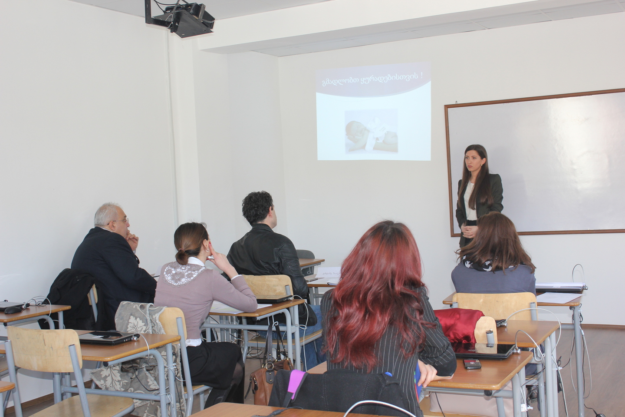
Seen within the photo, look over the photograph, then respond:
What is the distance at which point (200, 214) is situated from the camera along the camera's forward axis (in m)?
4.99

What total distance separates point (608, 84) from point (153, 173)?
4.20 metres

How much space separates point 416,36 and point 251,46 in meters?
1.77

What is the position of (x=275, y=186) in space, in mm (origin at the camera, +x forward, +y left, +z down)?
(6207, 422, -247)

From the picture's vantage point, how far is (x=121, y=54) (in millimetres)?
4492

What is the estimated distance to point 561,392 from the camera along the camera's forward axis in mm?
3309

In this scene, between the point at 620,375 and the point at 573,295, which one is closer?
the point at 573,295

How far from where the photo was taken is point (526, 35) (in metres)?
5.21

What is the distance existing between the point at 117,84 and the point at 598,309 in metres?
4.77

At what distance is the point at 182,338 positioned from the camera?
101 inches

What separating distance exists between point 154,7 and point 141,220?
174cm

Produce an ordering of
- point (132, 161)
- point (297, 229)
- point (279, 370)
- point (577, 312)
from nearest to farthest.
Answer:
1. point (279, 370)
2. point (577, 312)
3. point (132, 161)
4. point (297, 229)

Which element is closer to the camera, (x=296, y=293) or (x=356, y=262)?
(x=356, y=262)

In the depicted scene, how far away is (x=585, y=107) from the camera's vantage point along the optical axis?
503 cm

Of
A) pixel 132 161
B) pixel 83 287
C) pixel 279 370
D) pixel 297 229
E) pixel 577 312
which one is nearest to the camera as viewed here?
pixel 279 370

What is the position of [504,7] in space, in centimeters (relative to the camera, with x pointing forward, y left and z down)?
(402, -143, -150)

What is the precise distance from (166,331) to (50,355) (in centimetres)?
56

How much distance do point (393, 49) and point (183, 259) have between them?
3.76 meters

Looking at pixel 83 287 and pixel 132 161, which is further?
pixel 132 161

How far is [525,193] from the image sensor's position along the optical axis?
207 inches

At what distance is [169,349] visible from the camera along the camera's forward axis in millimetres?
2441

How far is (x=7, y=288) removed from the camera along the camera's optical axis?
3.59m

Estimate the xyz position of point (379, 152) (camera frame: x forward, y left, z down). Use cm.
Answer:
(580, -72, -60)
